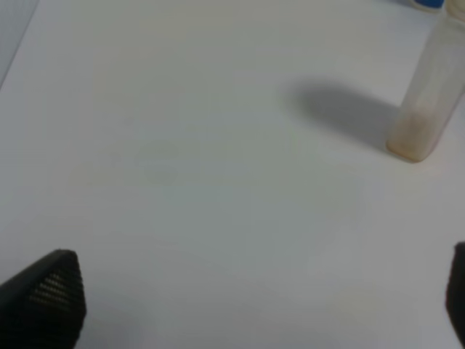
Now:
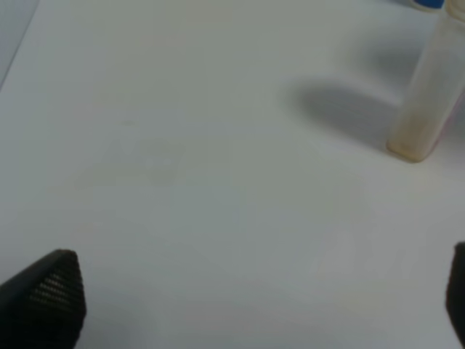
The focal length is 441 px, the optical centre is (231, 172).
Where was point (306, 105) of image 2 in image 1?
[306, 106]
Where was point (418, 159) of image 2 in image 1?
[418, 159]
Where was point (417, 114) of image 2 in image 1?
[417, 114]
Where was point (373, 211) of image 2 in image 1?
[373, 212]
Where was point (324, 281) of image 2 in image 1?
[323, 281]
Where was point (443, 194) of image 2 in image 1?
[443, 194]
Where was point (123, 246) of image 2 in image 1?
[123, 245]
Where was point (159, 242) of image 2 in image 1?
[158, 242]
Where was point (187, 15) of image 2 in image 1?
[188, 16]
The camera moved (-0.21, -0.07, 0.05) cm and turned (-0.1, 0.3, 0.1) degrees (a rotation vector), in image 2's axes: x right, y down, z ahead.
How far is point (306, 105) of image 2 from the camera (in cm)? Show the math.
Match in image 1: (306, 106)
Lens distortion: small
Without the rotation = (306, 106) rotated by (0.1, -0.3, -0.1) degrees = (304, 105)
Parallax in x = 304 − 306 = -2 px, too small to triangulate
Depth by eye ≈ 43.4 cm
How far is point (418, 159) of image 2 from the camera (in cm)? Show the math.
Match in image 1: (418, 159)
Lens distortion: small
Without the rotation = (418, 159) rotated by (0.1, -0.3, -0.1) degrees = (415, 158)
Parallax in x = 415 − 418 = -3 px, too small to triangulate
Depth by eye ≈ 38.6 cm
